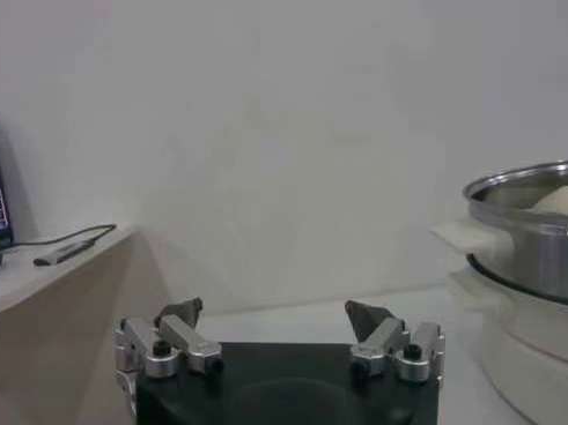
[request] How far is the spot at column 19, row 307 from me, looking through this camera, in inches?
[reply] Roughly 29.9 in from the viewpoint.
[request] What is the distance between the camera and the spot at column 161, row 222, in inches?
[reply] I'd estimate 27.8 in.
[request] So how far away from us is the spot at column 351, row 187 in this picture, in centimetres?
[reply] Its depth is about 67.4 cm.
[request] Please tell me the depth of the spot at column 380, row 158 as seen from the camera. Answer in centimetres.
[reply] Approximately 66.2 cm.
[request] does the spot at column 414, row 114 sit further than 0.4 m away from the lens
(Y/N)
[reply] Y.
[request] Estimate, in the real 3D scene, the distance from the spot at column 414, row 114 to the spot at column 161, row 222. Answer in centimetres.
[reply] Approximately 48.7 cm.
